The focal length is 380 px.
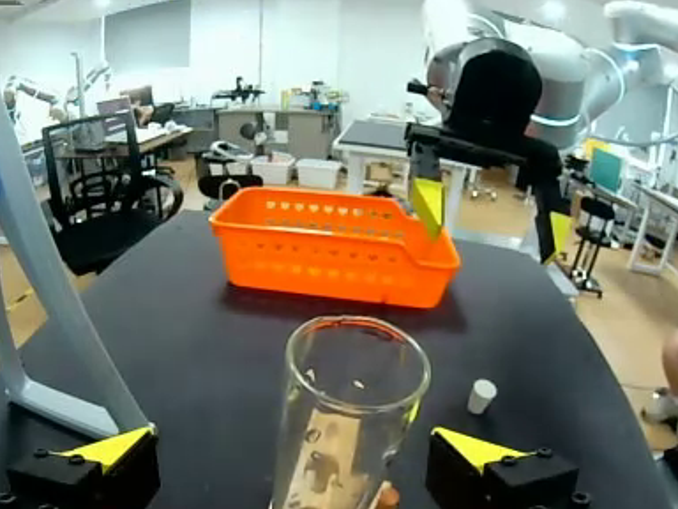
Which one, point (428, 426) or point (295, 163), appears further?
point (295, 163)

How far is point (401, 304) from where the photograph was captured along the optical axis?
44.6 cm

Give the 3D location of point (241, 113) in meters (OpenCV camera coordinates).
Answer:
(-0.956, -1.460, 3.561)

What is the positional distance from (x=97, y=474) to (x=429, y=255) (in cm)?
49.7

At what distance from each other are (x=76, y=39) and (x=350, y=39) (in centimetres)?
413.2

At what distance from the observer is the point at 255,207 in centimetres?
53.5

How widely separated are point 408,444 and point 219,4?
19.029 ft

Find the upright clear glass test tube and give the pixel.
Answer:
[343,440]

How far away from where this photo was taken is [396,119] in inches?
141.16

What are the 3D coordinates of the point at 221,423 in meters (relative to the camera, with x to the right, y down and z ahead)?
(-0.092, 0.135, 0.267)

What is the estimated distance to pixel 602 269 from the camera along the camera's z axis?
106.17 inches

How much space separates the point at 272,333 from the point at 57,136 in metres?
1.455

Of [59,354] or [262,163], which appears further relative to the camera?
[262,163]

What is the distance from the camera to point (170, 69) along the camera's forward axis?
185.74 inches

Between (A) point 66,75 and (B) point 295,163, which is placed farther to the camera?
(A) point 66,75

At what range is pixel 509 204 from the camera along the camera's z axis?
403.4 cm

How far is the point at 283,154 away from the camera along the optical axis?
148.32 inches

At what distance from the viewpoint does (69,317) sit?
178mm
